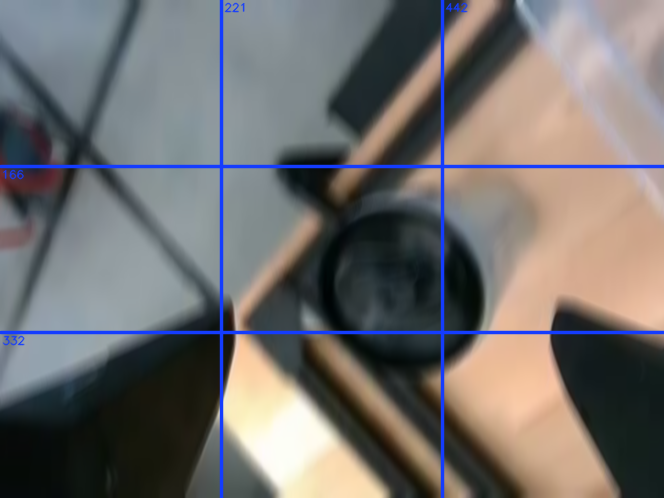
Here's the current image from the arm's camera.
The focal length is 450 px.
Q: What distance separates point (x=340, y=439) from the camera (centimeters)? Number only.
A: 33.1
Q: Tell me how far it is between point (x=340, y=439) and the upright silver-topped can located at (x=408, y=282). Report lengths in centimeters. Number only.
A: 23.6
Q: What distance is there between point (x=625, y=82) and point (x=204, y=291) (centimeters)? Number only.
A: 155.0
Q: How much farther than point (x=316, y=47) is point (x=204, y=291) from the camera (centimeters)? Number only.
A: 39.4
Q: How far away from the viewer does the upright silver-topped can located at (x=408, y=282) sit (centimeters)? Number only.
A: 13.6
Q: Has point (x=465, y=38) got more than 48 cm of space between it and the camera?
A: no
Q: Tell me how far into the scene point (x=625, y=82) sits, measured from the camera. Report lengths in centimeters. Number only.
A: 10.5
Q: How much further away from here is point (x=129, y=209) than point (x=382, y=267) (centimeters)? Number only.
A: 151.4
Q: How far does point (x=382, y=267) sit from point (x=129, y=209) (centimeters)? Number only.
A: 169.9
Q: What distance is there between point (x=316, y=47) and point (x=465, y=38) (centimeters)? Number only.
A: 101.3
